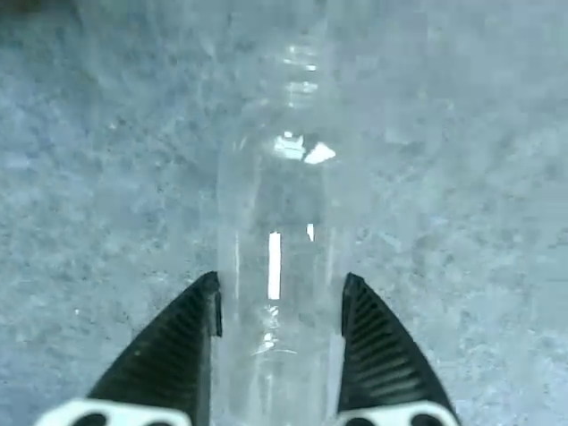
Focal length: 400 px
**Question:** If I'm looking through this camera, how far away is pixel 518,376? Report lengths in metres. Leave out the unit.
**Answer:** 0.161

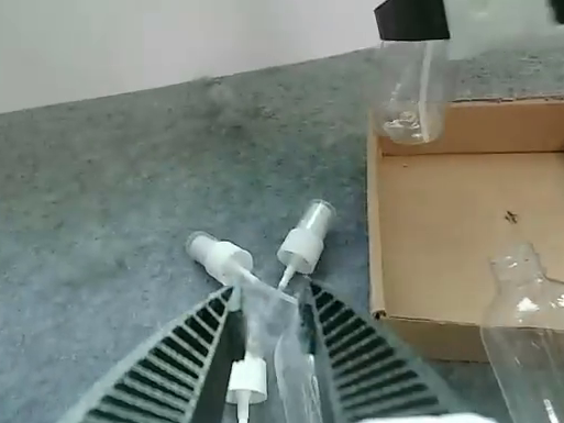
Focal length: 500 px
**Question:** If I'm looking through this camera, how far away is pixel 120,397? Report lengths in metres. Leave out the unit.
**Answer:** 0.092

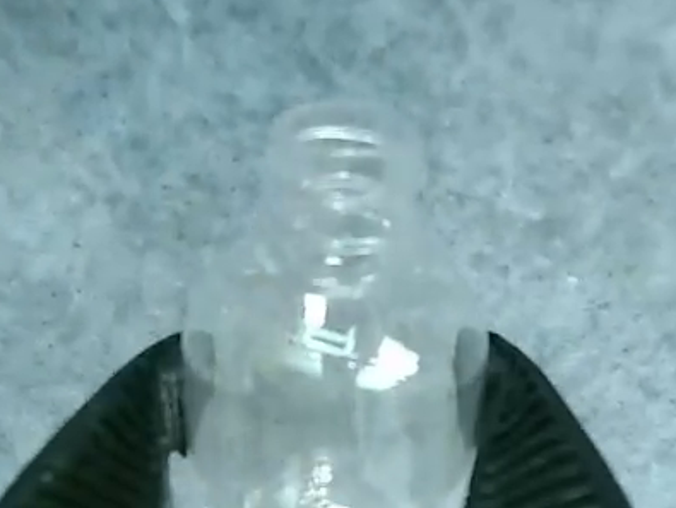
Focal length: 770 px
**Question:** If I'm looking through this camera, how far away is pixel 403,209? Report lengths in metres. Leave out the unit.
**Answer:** 0.129

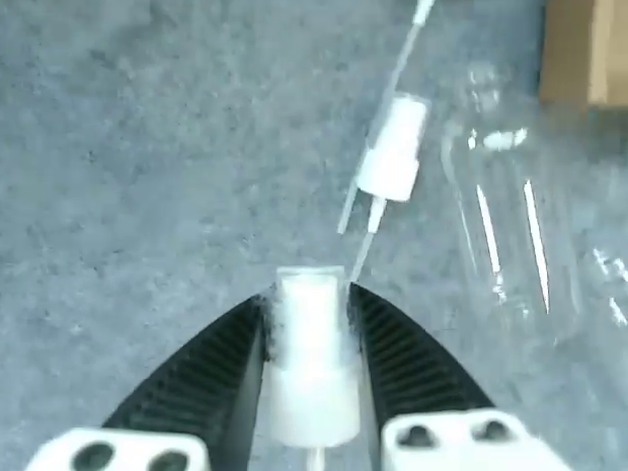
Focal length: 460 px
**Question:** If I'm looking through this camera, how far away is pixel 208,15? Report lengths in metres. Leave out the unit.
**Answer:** 0.181

